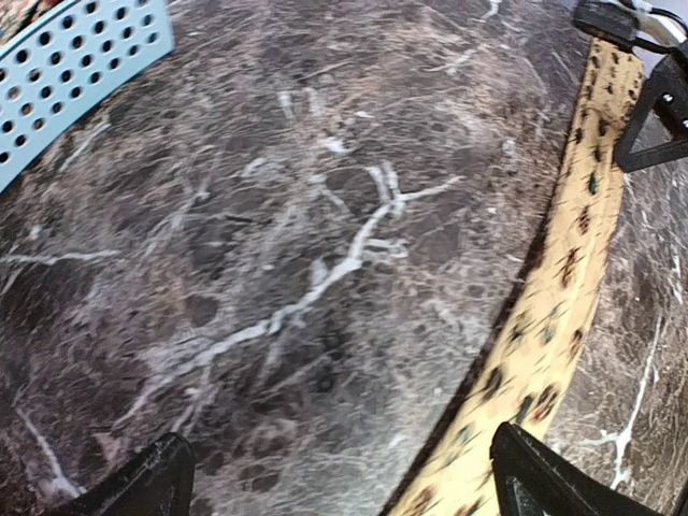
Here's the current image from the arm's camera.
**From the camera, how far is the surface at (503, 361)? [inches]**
6.8 inches.

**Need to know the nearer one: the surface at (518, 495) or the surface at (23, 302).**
The surface at (518, 495).

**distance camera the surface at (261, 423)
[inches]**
6.1 inches.

